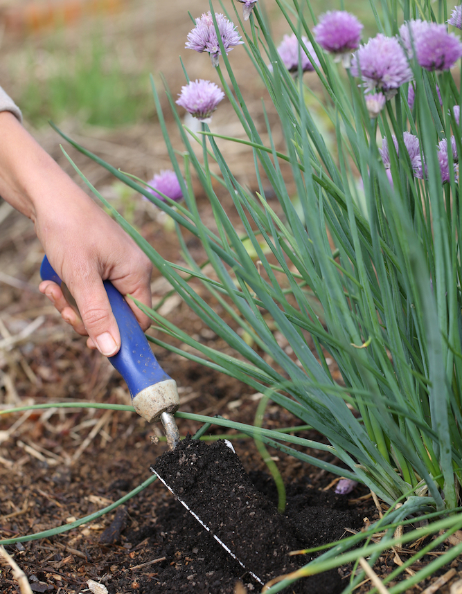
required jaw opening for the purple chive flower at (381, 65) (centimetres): 3.2
